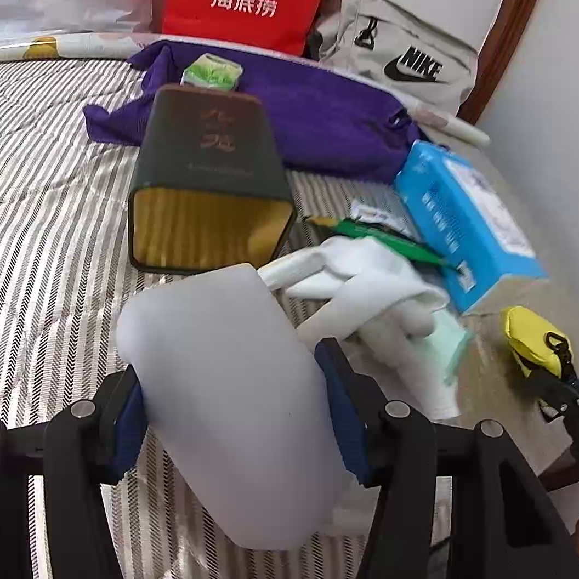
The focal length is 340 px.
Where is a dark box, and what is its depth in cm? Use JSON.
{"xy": [210, 195], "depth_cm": 14.7}
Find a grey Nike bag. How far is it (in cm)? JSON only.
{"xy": [374, 39], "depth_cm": 42.9}
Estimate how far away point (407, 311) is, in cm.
15.2
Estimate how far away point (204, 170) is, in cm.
15.2
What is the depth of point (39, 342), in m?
0.144
